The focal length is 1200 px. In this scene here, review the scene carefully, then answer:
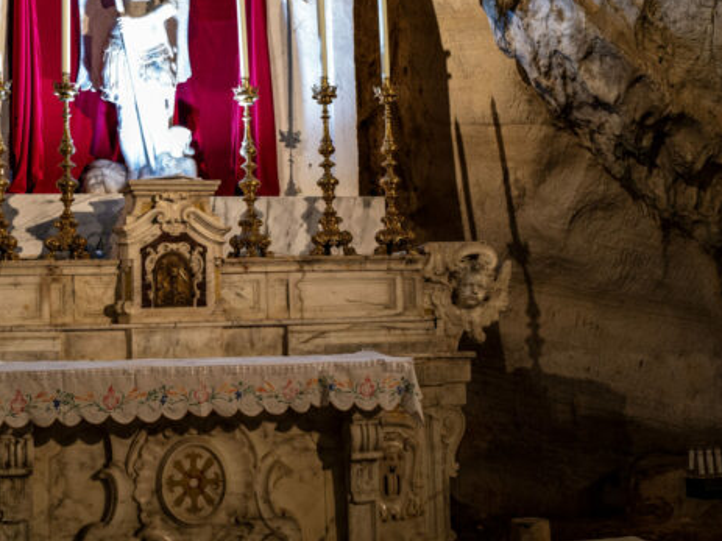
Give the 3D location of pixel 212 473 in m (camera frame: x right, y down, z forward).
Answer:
(-0.76, 1.04, 6.13)

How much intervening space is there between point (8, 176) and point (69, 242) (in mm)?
1754

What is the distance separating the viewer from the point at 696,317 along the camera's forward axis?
10.3m

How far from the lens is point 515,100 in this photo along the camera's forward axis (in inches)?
430

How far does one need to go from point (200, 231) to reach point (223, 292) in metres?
0.39

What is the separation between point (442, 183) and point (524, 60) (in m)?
1.51

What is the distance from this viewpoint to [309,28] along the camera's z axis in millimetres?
8888

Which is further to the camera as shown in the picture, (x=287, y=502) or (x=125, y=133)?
(x=125, y=133)

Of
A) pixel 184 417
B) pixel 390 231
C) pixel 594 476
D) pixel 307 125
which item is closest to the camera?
pixel 184 417

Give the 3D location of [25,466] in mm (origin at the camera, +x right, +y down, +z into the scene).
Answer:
(-1646, 966, 5768)

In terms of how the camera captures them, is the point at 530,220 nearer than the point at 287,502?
No

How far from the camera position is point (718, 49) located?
8.93 m

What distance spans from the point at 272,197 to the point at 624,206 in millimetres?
3741

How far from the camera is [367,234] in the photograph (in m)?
8.11

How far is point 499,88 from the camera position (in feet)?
36.0

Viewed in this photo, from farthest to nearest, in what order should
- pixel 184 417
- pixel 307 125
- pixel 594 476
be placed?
pixel 594 476
pixel 307 125
pixel 184 417

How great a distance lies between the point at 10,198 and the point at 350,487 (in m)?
2.92

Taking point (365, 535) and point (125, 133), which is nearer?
point (365, 535)

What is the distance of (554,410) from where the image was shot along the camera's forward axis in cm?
1050

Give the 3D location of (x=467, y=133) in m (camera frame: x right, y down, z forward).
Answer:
(0.95, -1.25, 10.98)

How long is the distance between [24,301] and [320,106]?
3209 mm

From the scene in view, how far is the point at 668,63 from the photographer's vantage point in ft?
29.9

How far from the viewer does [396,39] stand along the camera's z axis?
12.0 meters
